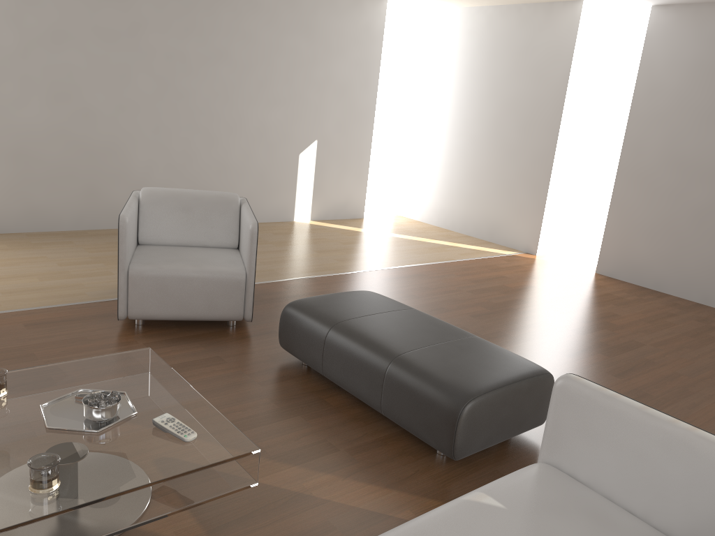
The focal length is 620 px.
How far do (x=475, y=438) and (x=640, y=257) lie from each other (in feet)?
13.5

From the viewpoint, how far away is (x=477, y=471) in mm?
2494

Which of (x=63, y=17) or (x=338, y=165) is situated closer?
(x=63, y=17)

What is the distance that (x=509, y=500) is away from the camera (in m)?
1.68

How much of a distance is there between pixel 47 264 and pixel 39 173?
1194mm

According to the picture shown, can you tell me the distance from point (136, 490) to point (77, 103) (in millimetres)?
4569

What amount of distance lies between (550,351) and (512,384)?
147cm

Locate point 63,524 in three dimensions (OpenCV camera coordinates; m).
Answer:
(-0.75, 0.66, 1.58)

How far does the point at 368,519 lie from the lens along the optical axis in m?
2.13

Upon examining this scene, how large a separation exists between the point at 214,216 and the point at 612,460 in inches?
117

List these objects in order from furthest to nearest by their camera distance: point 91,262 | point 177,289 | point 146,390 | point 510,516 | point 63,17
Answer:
point 63,17, point 91,262, point 177,289, point 146,390, point 510,516

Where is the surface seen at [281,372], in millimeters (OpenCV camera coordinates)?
(-391, 539, 3195)

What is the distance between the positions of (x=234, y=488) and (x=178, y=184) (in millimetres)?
4693

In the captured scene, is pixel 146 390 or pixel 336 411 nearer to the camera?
pixel 146 390

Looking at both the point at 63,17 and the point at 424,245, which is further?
the point at 424,245

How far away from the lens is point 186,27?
19.0 feet

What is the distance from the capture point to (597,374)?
362cm

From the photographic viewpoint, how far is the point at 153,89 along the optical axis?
226 inches

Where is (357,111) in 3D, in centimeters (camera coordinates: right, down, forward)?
(0, -185, 730)

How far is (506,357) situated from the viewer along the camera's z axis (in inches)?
110

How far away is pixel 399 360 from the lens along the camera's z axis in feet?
8.76

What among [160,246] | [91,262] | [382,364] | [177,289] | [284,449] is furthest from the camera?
[91,262]

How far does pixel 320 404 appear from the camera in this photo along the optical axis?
114 inches
